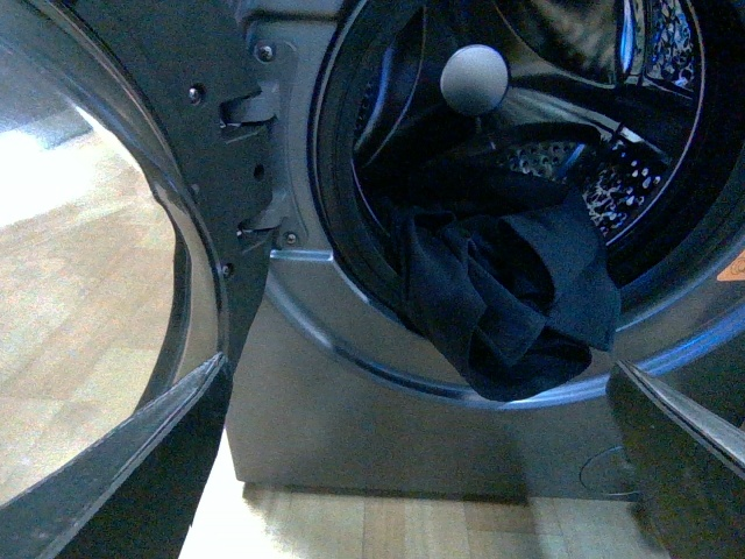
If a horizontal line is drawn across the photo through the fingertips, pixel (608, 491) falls below it.
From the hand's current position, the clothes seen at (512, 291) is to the right.
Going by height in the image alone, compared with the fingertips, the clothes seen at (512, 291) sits higher.
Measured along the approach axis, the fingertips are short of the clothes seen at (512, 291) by 28 centimetres.
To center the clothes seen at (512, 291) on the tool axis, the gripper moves 12 centimetres right and 14 centimetres down.
